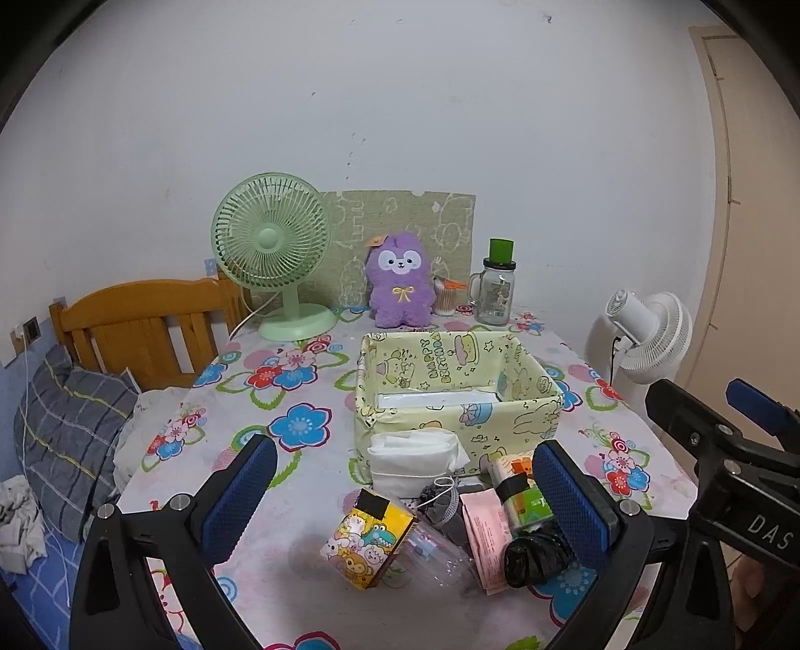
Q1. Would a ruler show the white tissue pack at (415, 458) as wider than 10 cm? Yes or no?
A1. no

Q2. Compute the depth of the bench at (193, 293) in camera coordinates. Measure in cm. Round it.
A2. 65 cm

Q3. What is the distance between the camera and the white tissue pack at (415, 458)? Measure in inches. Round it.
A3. 9 in

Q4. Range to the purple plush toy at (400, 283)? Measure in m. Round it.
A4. 0.62 m

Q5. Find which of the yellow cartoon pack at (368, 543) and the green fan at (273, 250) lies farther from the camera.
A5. the green fan

